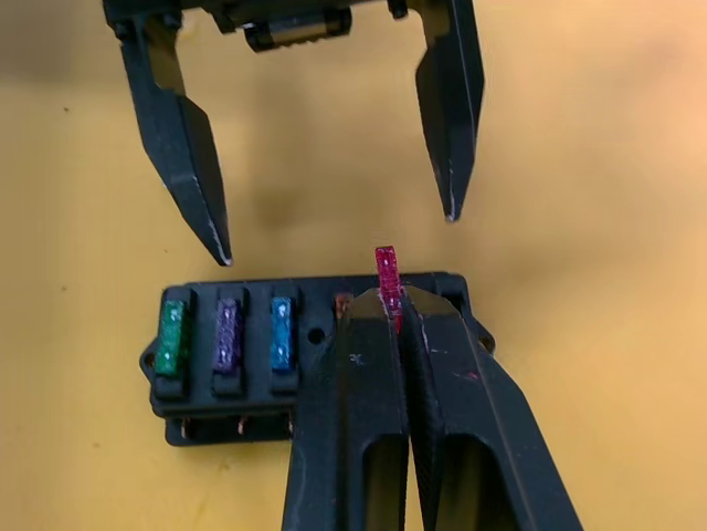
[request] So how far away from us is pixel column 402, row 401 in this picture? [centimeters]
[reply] 6.0 cm
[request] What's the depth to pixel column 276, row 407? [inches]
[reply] 4.7 in
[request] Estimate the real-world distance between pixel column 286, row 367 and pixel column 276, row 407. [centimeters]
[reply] 1.2 cm
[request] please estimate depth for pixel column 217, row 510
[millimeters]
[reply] 126 mm
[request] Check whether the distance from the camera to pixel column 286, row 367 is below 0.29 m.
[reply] yes
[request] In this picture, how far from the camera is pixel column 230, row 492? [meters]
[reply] 0.129 m
